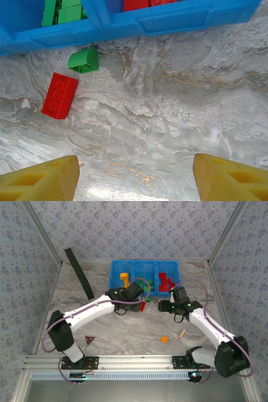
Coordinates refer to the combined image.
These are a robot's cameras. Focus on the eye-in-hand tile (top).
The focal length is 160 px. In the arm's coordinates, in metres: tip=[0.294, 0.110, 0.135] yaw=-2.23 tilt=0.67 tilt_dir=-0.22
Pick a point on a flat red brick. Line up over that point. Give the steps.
Flat red brick: pixel (59, 95)
Where the gripper would land: (166, 142)
Error right in the image ≈ -0.146 m
Error up in the image ≈ 0.066 m
Image right, in the arm's axes = (cos(yaw), sin(yaw)) = (cos(-2.23), sin(-2.23)) = (-0.612, -0.790)
Image up, in the arm's axes = (-sin(yaw), cos(yaw)) = (0.790, -0.612)
Move = error right · image right + error up · image up = -0.146 · (-0.612, -0.790) + 0.066 · (0.790, -0.612) = (0.141, 0.075) m
New position = tip + move = (0.294, 0.110) + (0.141, 0.075) = (0.435, 0.185) m
Distance to move = √(0.141² + 0.075²) = 0.160 m
Already lined up (within 0.02 m)? 0.160 ≥ 0.02, so no
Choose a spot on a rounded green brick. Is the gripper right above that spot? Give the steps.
Rounded green brick: pixel (84, 60)
Where the gripper would land: (166, 142)
Error right in the image ≈ -0.098 m
Error up in the image ≈ 0.108 m
Image right, in the arm's axes = (cos(yaw), sin(yaw)) = (cos(-2.23), sin(-2.23)) = (-0.612, -0.790)
Image up, in the arm's axes = (-sin(yaw), cos(yaw)) = (0.790, -0.612)
Move = error right · image right + error up · image up = -0.098 · (-0.612, -0.790) + 0.108 · (0.790, -0.612) = (0.145, 0.011) m
New position = tip + move = (0.294, 0.110) + (0.145, 0.011) = (0.439, 0.121) m
Distance to move = √(0.145² + 0.011²) = 0.145 m
Lined up (within 0.02 m)? 0.145 ≥ 0.02, so no
